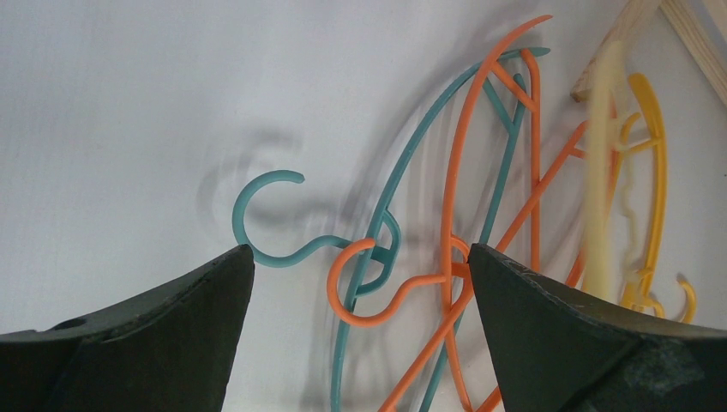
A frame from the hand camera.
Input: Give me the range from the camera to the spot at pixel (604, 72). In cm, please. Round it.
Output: around 31cm
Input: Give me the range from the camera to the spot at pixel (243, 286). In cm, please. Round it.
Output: around 14cm
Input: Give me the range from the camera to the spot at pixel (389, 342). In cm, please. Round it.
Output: around 28cm
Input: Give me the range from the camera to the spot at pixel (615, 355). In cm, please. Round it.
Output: around 6cm
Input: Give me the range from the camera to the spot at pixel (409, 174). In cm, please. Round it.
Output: around 27cm
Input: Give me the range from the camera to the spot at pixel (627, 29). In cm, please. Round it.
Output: around 32cm
